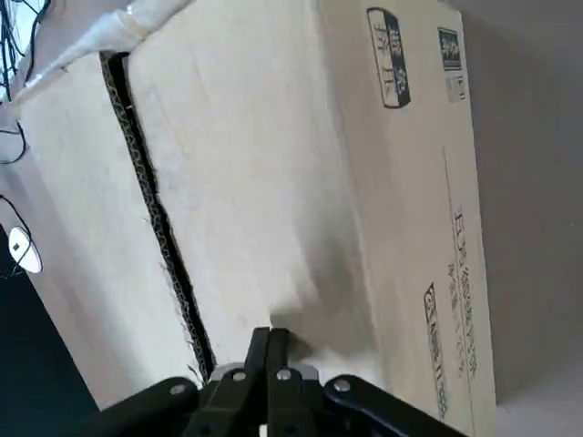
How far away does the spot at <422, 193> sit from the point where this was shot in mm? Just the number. 165
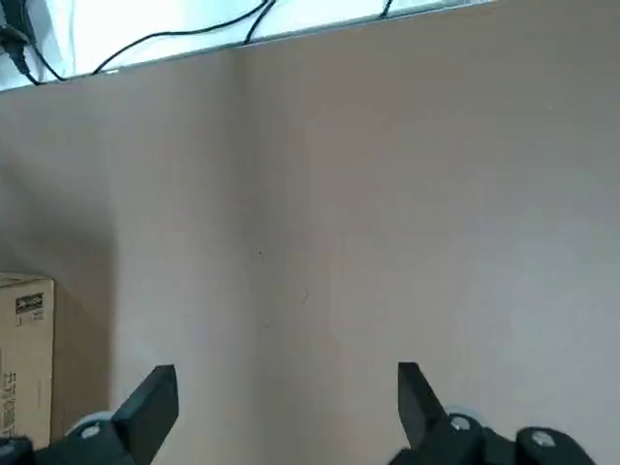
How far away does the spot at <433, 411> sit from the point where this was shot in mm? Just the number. 105
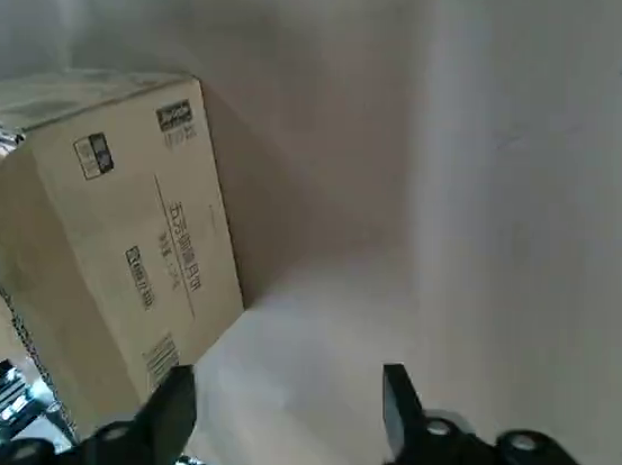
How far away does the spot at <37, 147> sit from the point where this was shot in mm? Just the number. 332
